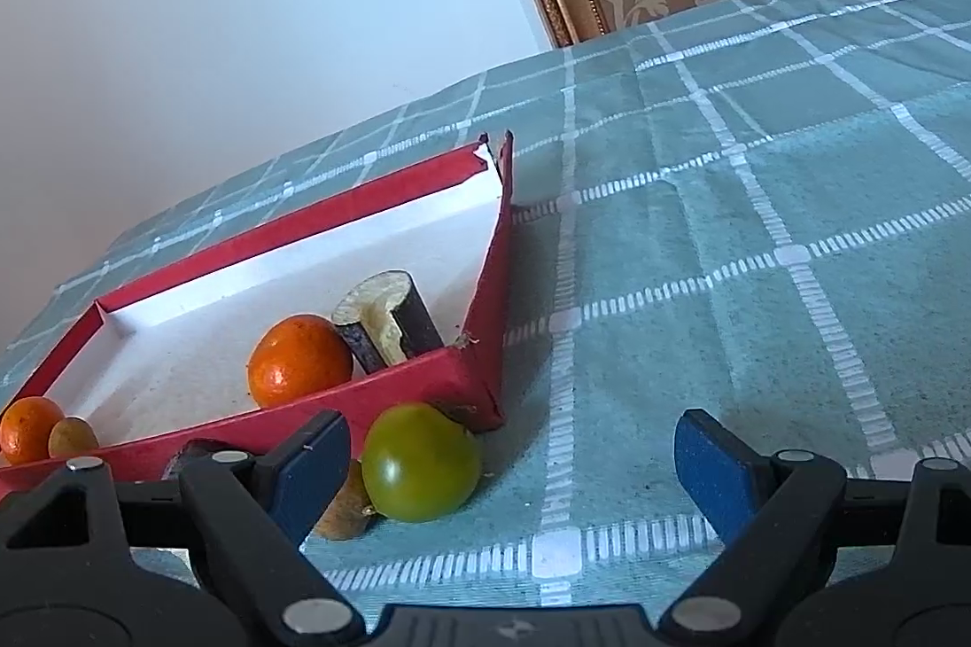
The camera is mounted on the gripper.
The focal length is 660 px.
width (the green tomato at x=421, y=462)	3.4 cm
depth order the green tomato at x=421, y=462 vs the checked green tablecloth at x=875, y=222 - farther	the checked green tablecloth
